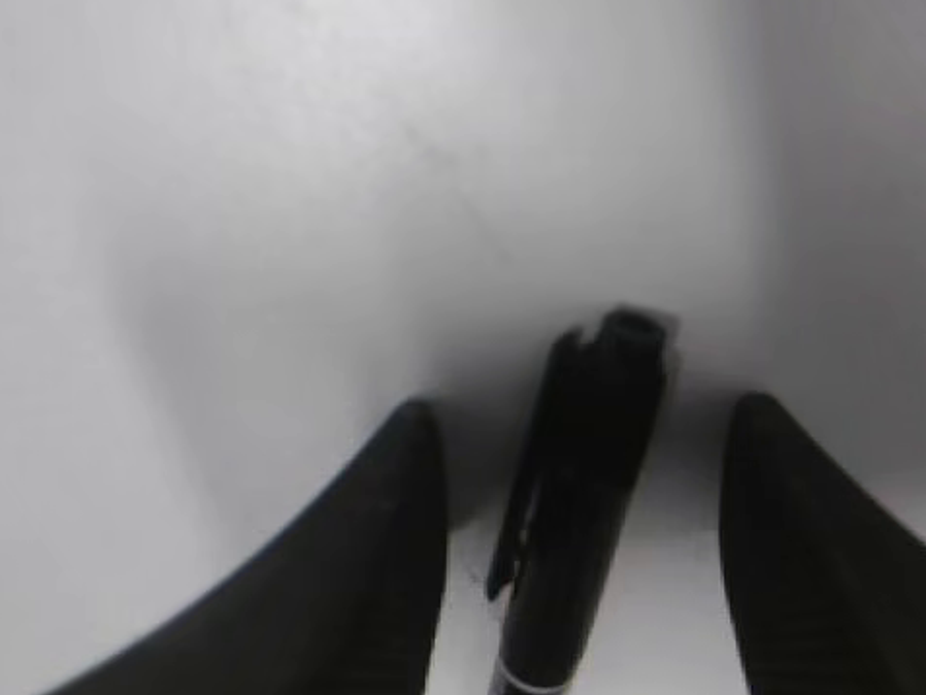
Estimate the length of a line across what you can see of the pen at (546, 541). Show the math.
Real size: about 1.4 cm
Endpoints: (502, 527), (611, 562)
Size in the image = sqrt((611 - 502)^2 + (562 - 527)^2) = 114 px
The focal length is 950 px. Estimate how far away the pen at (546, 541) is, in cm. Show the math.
Distance from the camera = focal length * real size / size in the image = 950 * 1.4 / 114 = 11.7 cm
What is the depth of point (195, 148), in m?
0.101
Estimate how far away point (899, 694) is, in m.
0.063
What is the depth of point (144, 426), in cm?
11.5
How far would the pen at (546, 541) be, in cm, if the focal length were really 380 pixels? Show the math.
Distance from the camera = focal length * real size / size in the image = 380 * 1.4 / 114 = 4.7 cm
